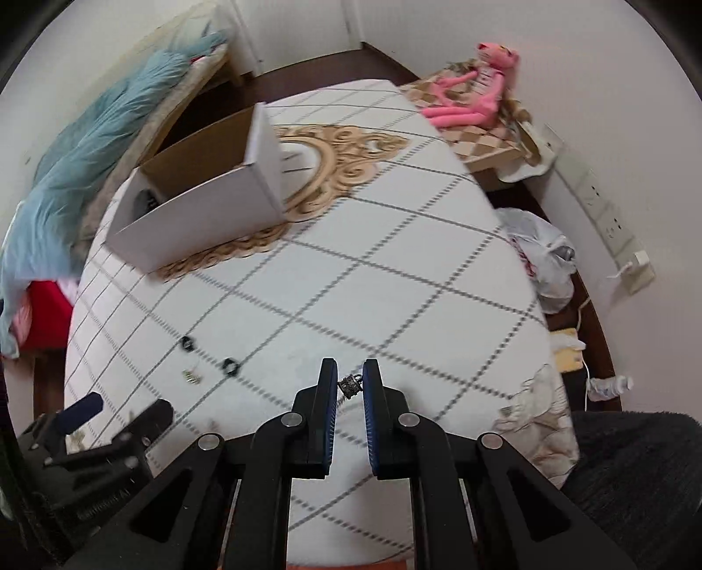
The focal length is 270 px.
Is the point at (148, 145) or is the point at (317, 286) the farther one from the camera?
the point at (148, 145)

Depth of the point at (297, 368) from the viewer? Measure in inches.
6.7 inches

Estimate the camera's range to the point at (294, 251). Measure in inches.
8.2 inches

